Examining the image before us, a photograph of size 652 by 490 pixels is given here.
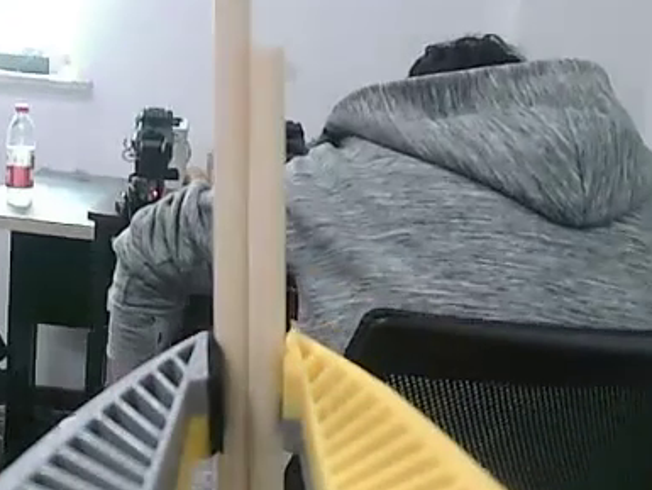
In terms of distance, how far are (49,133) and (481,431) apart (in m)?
1.806

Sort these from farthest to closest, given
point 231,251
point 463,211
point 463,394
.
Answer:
point 463,211
point 463,394
point 231,251

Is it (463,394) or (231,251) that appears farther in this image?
(463,394)

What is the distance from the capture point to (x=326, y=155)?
86.0 centimetres

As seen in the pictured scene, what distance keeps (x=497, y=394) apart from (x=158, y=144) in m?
0.803

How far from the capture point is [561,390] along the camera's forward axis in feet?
1.632

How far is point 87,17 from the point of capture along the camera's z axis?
6.535ft

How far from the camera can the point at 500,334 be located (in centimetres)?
45.2

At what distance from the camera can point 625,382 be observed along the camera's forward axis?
49.8 centimetres

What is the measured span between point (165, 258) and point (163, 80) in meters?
1.261

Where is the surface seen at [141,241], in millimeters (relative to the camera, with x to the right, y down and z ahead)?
(-217, -4, 891)

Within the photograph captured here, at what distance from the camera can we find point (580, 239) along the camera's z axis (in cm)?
76.6

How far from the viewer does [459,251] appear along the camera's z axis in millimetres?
742

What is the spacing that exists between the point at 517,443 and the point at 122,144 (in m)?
1.728

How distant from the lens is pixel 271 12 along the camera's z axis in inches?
78.88

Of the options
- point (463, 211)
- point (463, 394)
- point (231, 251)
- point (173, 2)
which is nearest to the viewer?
point (231, 251)

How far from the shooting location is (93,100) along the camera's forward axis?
6.674ft

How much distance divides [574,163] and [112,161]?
61.14 inches

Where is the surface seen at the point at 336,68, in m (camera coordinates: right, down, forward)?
(0.027, -0.470, 2.038)

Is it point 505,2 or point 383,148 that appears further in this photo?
point 505,2

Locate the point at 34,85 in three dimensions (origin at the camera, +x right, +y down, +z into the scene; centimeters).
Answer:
(-78.4, -42.8, 201.4)

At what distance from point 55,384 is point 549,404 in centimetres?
170.9
